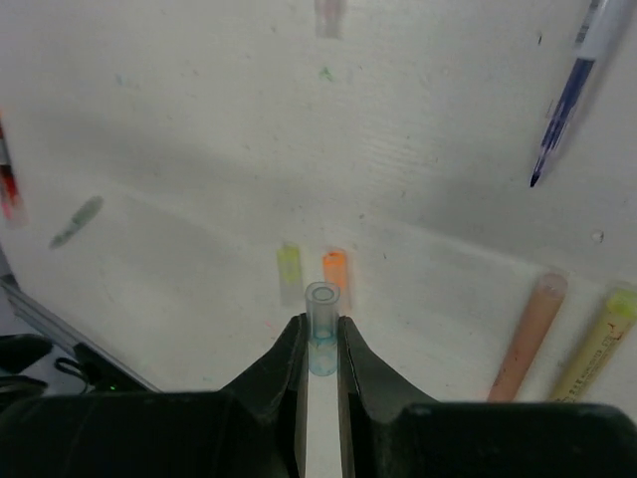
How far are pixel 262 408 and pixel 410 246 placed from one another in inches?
5.42

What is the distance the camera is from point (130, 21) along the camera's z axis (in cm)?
22.4

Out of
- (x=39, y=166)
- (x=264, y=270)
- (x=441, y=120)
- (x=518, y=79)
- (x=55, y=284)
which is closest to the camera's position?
(x=518, y=79)

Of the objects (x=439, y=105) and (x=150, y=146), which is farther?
(x=150, y=146)

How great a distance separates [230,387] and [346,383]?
0.025 meters

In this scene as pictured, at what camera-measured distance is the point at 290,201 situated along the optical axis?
22.0 centimetres

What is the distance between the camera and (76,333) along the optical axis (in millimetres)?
527

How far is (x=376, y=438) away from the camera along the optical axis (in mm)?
43

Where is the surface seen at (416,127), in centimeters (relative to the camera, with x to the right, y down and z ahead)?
(3.8, -4.9, 16.5)

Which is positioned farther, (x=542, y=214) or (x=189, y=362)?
(x=189, y=362)

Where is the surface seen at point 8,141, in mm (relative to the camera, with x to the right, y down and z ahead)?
(-312, -102, 380)

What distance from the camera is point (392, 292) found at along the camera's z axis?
209 mm

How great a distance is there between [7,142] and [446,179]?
1.409 ft

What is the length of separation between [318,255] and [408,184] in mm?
73

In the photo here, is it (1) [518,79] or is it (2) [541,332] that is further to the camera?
(2) [541,332]

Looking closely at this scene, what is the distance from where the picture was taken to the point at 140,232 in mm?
322

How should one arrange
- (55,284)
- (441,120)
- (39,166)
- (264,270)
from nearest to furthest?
1. (441,120)
2. (264,270)
3. (39,166)
4. (55,284)

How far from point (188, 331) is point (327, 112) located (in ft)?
0.829

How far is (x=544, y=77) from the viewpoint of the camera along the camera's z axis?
0.437ft

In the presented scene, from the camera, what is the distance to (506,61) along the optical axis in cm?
13.7

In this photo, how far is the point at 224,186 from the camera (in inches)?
9.58

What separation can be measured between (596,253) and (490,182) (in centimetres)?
4.8

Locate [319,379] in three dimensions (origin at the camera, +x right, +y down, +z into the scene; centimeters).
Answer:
(-0.5, 9.6, 27.9)
